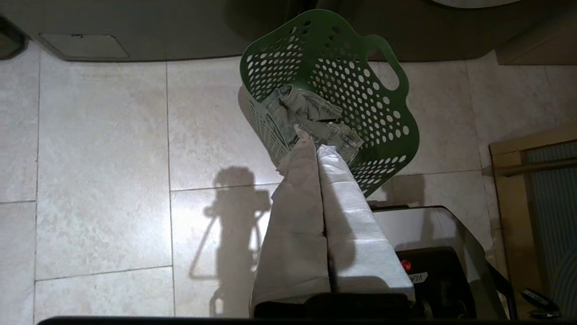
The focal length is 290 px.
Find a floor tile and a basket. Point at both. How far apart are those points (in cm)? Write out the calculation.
Floor tile: pixel (103, 159), depth ≈ 79.1 cm
Basket: pixel (309, 55), depth ≈ 76.7 cm
Gap across the image ≈ 62.5 cm
Depth gap = 79.1 − 76.7 = 2.4 cm
Total distance = √(gap across the image² + depth gap²) = √(62.5² + 2.4²) = 62.5 cm
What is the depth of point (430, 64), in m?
0.98
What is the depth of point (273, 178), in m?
0.85
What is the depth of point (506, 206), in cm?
92.4
